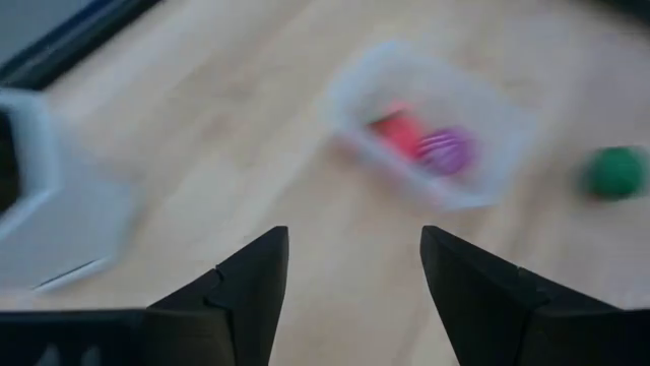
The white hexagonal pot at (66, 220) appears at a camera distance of 9.3 in.
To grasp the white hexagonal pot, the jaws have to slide left.
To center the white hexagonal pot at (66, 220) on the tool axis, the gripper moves 7.9 in left and 1.9 in down.
